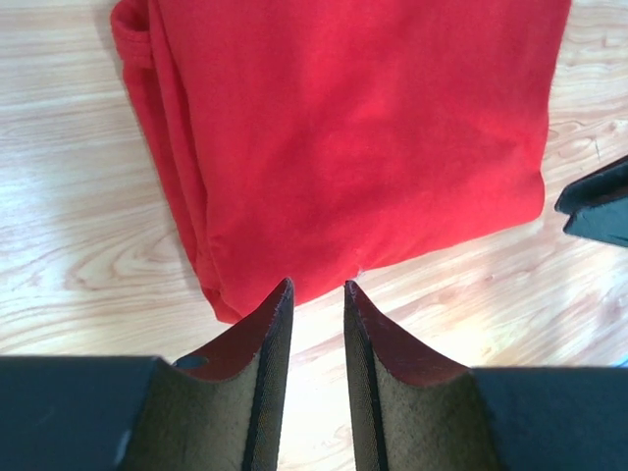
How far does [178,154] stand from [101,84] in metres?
0.043

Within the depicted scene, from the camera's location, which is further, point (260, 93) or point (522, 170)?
point (522, 170)

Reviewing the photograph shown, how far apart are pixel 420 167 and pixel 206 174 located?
11.6 cm

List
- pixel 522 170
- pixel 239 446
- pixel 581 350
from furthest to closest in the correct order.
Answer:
pixel 581 350 → pixel 522 170 → pixel 239 446

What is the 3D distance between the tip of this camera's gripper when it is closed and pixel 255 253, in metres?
0.044

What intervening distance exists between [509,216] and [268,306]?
0.677ft

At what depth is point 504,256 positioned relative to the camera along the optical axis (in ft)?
1.117

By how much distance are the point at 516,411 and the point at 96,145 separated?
0.189 meters

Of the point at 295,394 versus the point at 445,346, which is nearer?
the point at 295,394

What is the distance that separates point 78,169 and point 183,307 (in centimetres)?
9.0

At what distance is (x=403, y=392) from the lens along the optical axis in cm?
4.3

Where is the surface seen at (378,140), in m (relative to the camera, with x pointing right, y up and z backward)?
(0.030, 0.051, -0.201)

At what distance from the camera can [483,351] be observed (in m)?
0.380

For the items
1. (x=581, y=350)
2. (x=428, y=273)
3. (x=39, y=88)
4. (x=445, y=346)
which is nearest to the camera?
(x=39, y=88)

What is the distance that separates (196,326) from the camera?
224 mm

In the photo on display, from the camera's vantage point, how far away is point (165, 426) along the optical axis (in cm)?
3.5

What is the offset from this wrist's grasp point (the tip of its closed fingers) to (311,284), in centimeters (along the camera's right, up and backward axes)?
(-0.3, -0.2, -4.2)

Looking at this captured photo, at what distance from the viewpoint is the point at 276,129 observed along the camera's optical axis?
0.176 m

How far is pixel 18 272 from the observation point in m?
0.172

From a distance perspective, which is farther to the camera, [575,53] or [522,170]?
[575,53]

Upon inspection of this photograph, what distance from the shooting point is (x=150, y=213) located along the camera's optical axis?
190 mm

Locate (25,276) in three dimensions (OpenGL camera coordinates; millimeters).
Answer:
(-136, -17, -174)

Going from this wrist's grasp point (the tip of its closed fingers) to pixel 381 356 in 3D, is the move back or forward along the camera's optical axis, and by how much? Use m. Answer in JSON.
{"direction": "back", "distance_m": 0.070}

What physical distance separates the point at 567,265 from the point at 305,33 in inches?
14.60

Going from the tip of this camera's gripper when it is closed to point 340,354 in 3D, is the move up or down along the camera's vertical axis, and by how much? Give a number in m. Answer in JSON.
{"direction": "down", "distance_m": 0.067}

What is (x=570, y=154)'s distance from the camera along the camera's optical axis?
0.334 m

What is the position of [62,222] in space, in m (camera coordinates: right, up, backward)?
(-0.118, 0.007, -0.174)
